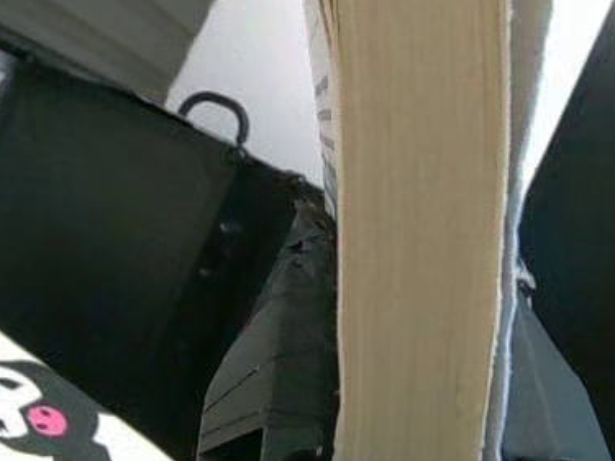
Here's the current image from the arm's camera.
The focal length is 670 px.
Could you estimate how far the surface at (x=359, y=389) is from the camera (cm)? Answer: 6.2 cm.
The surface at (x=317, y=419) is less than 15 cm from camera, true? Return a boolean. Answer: True
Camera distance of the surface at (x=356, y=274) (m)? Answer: 0.061 m.
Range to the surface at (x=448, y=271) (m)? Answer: 0.059 m.
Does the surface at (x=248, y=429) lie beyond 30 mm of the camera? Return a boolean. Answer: True
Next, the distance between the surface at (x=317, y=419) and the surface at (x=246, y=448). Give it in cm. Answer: 0.8 cm.
